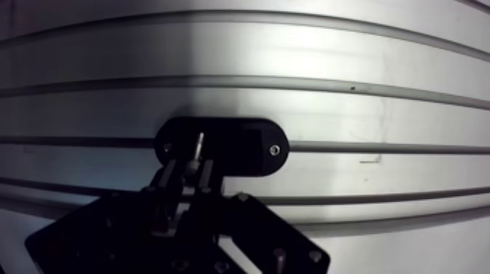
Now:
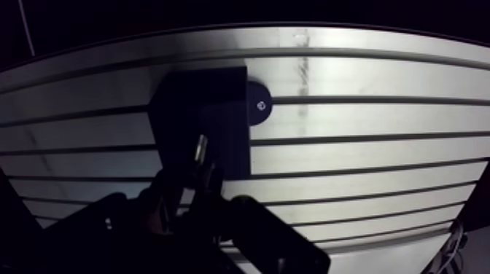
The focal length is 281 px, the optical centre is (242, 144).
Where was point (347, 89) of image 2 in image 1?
out of view
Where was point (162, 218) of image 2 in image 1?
on the gripper
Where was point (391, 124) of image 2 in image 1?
out of view
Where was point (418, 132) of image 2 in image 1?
out of view
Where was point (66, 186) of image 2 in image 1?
[23, 55]
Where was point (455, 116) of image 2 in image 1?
out of view
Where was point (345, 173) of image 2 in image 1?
[444, 48]
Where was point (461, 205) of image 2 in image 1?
out of view
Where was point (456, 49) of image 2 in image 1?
out of view
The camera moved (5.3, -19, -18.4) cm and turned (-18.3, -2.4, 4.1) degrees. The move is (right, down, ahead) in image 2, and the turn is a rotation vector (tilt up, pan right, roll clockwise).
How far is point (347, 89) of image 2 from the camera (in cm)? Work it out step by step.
Match in image 1: out of view, so can't triangulate
Depth by eye ≈ 26.0 cm
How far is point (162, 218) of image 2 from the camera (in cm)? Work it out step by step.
Match in image 1: it moves with the camera, so can't triangulate
Depth by eye ≈ 13.3 cm
